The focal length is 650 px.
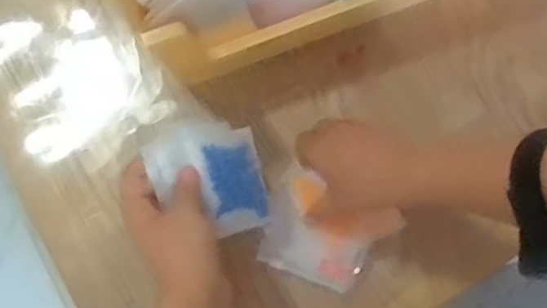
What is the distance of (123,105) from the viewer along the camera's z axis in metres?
0.631

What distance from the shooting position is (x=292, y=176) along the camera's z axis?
0.583 metres

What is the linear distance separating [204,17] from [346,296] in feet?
0.874

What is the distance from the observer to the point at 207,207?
522 mm

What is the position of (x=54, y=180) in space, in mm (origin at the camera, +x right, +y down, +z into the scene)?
(-196, 24, 602)

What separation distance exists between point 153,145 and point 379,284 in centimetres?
22.4

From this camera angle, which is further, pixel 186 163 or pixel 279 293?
pixel 279 293

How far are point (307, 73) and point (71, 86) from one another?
0.738 ft

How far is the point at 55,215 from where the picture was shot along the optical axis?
59.8 centimetres

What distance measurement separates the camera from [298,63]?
24.60 inches

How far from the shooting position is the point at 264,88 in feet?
2.037

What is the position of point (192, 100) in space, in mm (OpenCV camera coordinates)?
(-77, -51, 626)

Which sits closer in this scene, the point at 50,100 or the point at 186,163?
the point at 186,163

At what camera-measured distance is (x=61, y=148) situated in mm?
612

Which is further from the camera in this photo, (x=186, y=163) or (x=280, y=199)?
(x=280, y=199)

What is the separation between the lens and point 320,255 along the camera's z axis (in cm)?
57.3

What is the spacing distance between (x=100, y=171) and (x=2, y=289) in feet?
2.861

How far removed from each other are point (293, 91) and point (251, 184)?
123 mm

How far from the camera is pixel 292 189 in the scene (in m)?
0.580

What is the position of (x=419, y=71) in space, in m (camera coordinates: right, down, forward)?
(0.139, -0.079, 0.612)
